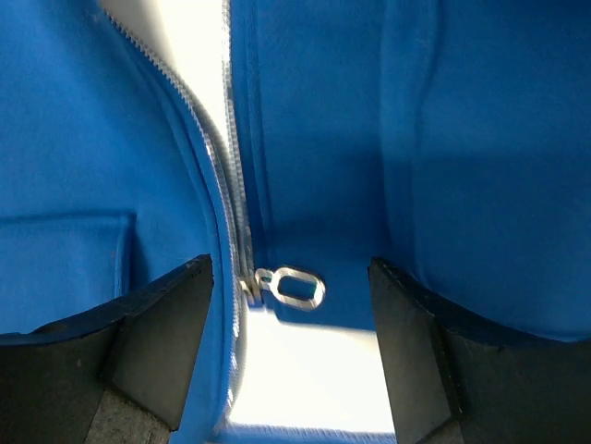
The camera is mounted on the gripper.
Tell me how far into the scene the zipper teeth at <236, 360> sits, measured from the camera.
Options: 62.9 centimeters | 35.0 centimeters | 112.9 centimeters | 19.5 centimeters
19.5 centimeters
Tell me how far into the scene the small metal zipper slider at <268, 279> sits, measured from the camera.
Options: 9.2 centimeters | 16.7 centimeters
16.7 centimeters
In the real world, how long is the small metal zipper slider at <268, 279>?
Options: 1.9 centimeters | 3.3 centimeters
3.3 centimeters
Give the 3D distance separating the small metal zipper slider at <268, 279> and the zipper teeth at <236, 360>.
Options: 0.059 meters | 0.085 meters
0.059 meters
